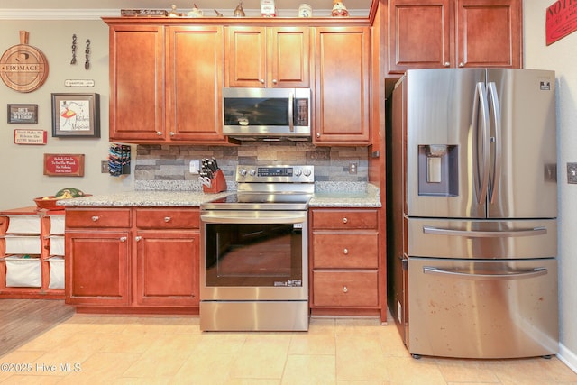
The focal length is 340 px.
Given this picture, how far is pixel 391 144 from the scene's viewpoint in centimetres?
243

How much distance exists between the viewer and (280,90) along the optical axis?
2.61 m

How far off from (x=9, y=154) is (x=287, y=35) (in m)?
2.78

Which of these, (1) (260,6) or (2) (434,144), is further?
(1) (260,6)

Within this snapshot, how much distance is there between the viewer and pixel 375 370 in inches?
71.9

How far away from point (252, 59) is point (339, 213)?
1.42 m

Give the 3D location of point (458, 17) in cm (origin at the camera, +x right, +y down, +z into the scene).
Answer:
(114, -117, 226)

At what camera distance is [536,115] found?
1.87 metres

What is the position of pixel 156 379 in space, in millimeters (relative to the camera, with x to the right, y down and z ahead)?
(-684, 966, 1747)

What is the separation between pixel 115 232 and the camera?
2379mm

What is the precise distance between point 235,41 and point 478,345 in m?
2.66

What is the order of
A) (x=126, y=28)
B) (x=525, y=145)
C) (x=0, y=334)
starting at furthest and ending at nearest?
1. (x=126, y=28)
2. (x=0, y=334)
3. (x=525, y=145)

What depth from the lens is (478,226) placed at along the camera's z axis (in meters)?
1.88

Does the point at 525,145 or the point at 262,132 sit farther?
the point at 262,132

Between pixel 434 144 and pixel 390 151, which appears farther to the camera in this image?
pixel 390 151

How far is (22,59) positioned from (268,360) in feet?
11.1

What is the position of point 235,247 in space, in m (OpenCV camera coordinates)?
(-0.36, 0.37, 2.27)

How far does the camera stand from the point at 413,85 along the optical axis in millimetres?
1925

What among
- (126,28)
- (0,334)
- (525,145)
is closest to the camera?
(525,145)

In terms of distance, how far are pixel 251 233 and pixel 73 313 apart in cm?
153

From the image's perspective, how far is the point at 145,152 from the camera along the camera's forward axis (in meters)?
3.09

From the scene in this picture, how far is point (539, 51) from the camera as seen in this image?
2096 mm

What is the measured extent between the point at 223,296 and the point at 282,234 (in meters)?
0.57
